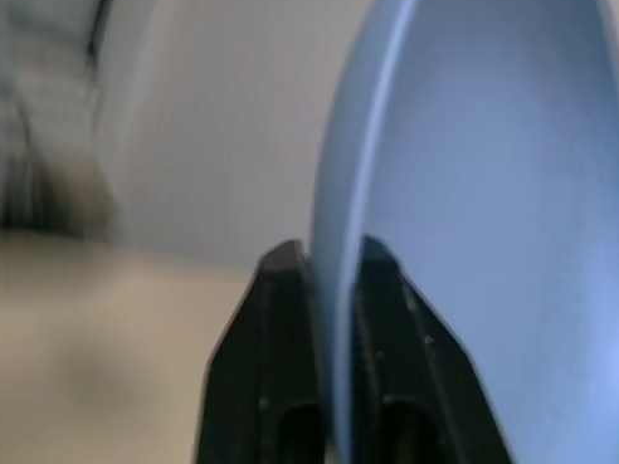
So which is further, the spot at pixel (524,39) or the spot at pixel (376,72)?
The spot at pixel (524,39).
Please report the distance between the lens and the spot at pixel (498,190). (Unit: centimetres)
Depth: 15.9 centimeters.
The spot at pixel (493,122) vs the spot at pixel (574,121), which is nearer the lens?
The spot at pixel (493,122) is nearer.
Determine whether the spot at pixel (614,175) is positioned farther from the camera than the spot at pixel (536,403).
yes
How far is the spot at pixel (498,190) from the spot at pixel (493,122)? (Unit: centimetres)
approx 2.1 centimeters
